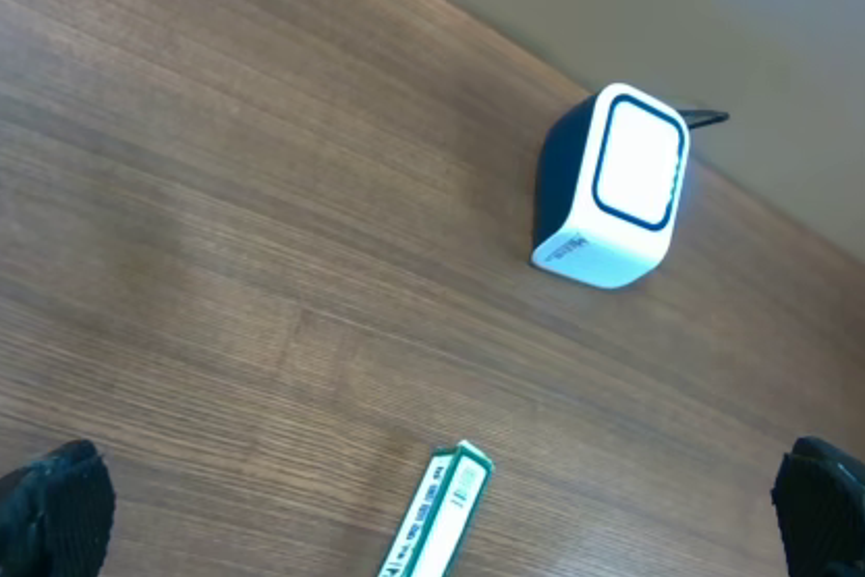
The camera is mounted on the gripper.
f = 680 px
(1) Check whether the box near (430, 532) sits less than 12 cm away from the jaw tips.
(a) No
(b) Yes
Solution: a
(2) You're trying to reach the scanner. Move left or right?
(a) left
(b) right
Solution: b
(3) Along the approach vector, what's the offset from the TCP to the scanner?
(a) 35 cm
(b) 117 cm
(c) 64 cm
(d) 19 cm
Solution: a
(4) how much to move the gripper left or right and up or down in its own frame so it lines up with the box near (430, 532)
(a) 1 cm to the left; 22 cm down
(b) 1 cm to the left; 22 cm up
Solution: a
